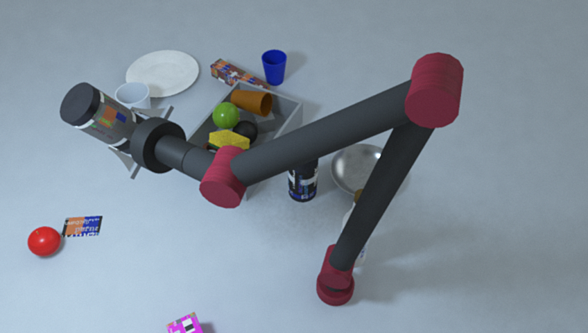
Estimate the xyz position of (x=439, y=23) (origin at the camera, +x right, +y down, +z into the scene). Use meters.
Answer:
(0.488, -0.477, 1.638)

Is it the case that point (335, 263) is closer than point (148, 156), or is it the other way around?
point (148, 156)

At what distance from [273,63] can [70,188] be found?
2.142ft

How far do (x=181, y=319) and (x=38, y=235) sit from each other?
38.1cm

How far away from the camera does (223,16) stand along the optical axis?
1.67 metres

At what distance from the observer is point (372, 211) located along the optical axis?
2.461 feet

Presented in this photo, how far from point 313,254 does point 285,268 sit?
0.07 metres

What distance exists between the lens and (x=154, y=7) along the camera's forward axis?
1.70 metres

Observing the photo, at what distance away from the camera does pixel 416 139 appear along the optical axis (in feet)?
2.00

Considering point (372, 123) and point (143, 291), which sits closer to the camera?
point (372, 123)

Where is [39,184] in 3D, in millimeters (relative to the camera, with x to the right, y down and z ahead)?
(-631, 44, 1216)

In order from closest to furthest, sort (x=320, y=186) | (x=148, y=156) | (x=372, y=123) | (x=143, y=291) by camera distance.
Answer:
(x=372, y=123)
(x=148, y=156)
(x=143, y=291)
(x=320, y=186)

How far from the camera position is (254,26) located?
5.354 ft

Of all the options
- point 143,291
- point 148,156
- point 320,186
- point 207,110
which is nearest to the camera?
point 148,156

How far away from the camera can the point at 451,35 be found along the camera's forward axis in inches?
62.97

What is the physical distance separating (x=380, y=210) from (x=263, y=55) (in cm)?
79.1

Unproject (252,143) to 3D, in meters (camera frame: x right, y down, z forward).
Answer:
(-0.107, -0.060, 1.274)

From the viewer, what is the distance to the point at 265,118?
128.9 cm

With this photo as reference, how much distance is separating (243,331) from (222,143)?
42.9 centimetres

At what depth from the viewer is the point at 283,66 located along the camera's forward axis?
1.39m

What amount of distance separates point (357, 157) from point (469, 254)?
1.173 feet

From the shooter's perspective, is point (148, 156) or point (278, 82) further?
point (278, 82)

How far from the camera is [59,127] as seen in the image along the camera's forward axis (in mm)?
1337
